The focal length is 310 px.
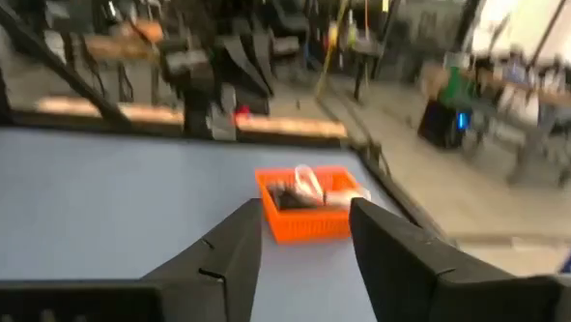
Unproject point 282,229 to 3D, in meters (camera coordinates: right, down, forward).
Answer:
(-0.004, 0.089, 0.414)

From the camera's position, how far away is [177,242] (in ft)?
1.311

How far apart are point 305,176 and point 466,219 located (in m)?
1.976

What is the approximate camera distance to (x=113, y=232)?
15.59 inches

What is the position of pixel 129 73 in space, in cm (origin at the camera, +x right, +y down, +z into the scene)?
(-84.2, -47.1, 171.8)

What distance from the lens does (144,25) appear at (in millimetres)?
1803

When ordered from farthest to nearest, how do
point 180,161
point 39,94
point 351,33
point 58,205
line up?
point 351,33 > point 39,94 > point 180,161 > point 58,205

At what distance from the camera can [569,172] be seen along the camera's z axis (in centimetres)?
282.0

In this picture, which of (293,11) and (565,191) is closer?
(293,11)

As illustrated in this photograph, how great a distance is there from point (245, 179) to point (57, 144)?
13.77 inches

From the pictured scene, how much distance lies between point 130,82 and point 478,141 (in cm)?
318.6

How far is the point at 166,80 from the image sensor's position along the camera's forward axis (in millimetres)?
339

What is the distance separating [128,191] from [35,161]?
7.05 inches

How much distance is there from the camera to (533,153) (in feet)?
8.656

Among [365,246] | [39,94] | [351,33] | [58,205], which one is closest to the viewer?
[365,246]

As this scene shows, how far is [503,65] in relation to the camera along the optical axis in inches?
116.37

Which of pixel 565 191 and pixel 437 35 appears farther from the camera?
pixel 437 35

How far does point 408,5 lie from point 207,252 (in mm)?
4818

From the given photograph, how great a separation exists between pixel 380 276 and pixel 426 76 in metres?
4.946

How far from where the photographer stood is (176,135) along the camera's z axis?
0.654 meters

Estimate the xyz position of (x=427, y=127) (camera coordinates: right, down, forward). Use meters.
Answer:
(1.461, -0.348, 3.284)

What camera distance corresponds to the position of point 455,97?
3.252m

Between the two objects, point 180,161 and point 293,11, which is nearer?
point 293,11
